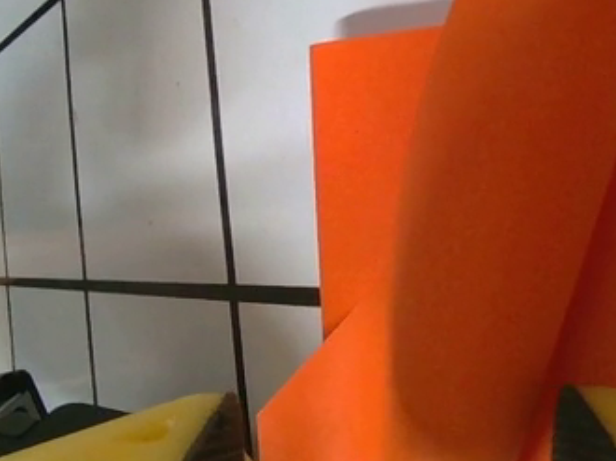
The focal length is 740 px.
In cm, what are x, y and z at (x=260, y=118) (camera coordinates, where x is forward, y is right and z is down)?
(15.9, -1.0, -2.4)

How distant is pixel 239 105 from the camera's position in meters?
0.165

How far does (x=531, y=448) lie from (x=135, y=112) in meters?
0.152

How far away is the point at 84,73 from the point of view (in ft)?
0.797

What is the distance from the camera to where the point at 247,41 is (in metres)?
0.161

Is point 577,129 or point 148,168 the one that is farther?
point 148,168

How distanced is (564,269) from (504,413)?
0.021m

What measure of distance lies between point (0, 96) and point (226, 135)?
195 mm

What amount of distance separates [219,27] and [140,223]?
69 millimetres

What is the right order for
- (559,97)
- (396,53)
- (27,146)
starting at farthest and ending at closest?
(27,146), (396,53), (559,97)

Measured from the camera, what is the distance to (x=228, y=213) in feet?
0.569

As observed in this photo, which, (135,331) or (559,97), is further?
(135,331)

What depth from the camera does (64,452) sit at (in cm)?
7.9

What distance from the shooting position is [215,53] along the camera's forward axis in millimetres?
173

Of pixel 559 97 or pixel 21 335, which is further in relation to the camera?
pixel 21 335

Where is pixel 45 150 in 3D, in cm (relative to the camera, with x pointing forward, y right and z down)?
(28.1, -9.6, -3.0)

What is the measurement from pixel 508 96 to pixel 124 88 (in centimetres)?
16.0

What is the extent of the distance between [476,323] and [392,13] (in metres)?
0.058

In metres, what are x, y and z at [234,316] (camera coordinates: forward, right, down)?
(0.176, -0.017, 0.020)

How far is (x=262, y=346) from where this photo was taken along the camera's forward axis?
0.548 ft

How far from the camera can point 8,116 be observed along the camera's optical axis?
0.320 meters

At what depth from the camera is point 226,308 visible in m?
0.178

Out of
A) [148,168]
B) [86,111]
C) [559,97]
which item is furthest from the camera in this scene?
[86,111]
